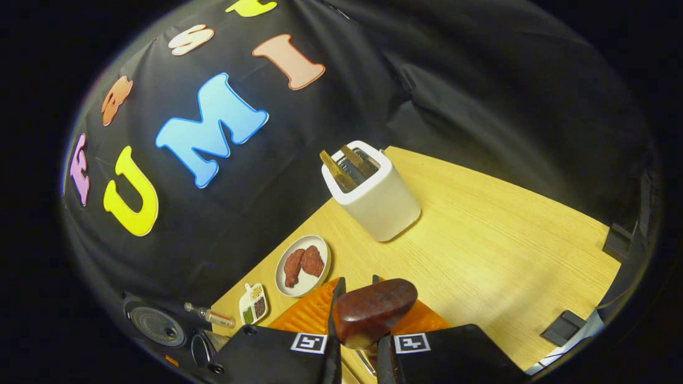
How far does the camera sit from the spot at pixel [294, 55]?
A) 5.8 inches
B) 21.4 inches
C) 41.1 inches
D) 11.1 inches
B) 21.4 inches
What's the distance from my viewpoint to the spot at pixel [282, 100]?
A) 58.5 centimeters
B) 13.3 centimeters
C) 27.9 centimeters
A) 58.5 centimeters
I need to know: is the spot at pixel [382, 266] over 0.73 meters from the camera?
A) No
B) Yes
A) No
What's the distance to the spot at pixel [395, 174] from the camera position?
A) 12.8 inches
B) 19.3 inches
A) 12.8 inches
